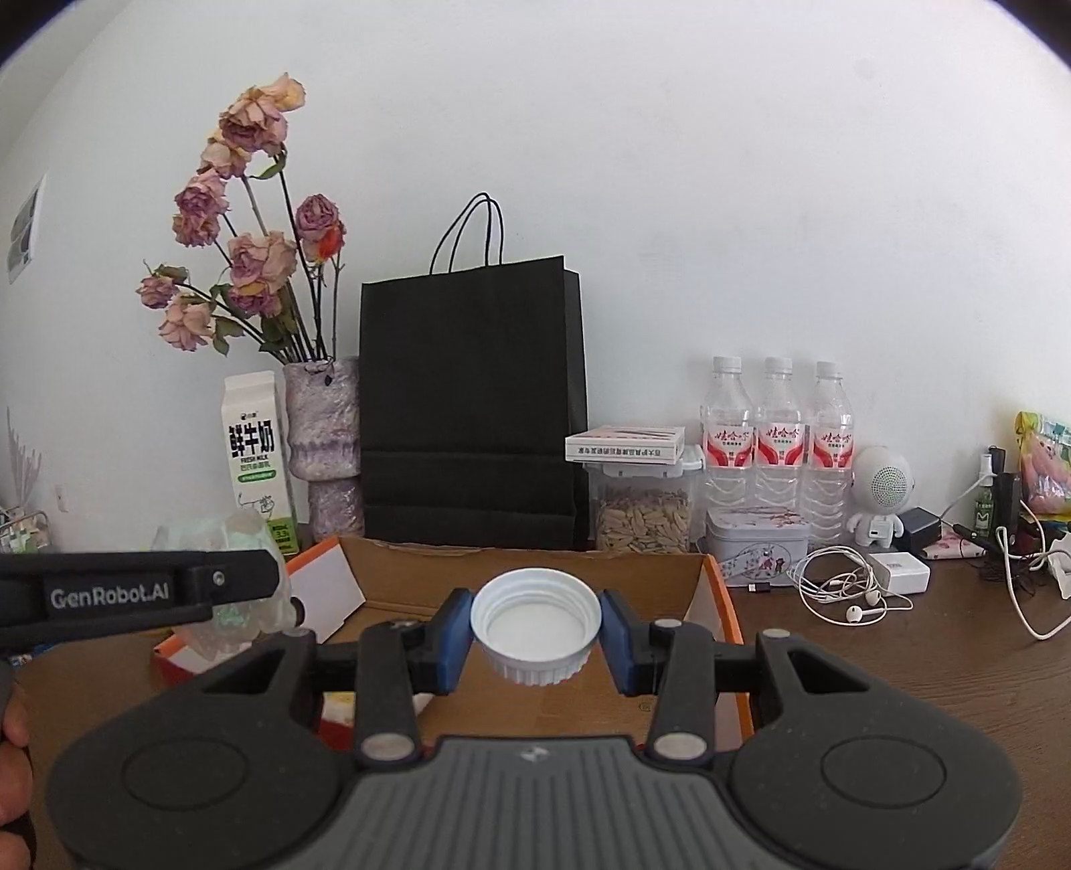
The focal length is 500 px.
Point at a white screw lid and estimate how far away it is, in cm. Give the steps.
Position in the image: (536, 626)
Edges: (508, 680), (556, 570)
Apparent size = √((556 − 508)² + (680 − 570)²) = 120 px
Actual size ≈ 3.3 cm
Distance from the camera = focal length × actual size / apparent size = 500 × 3.3 / 120 = 13.8 cm
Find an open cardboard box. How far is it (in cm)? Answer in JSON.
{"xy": [395, 581], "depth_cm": 43.2}
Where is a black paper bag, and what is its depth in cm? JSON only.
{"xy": [469, 402], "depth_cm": 52.1}
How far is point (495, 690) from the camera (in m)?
0.331
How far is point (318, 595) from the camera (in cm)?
38.8
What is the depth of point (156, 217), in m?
0.705
